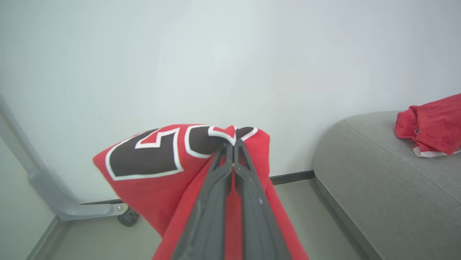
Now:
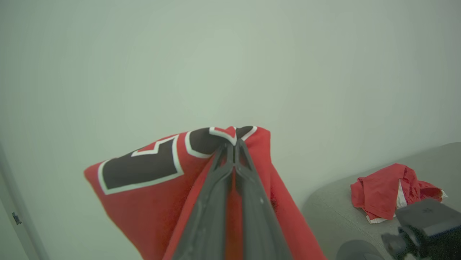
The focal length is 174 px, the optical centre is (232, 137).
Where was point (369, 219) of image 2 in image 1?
[419, 151]
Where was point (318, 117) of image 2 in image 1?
[382, 19]
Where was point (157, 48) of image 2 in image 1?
out of view
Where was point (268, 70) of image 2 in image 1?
out of view
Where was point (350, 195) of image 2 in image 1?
[394, 125]
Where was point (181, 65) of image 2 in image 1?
out of view
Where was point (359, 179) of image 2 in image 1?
[412, 107]
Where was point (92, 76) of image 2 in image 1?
out of view
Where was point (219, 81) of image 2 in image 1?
out of view
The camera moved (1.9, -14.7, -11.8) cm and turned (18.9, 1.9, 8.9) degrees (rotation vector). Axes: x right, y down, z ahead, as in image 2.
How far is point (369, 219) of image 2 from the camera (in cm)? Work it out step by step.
Same point in image 1: (419, 151)
Lens distortion: too large to triangulate
Depth ≈ 47.3 cm
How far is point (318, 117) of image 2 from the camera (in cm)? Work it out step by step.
Same point in image 1: (382, 19)
Lens distortion: too large to triangulate
Depth ≈ 68.8 cm
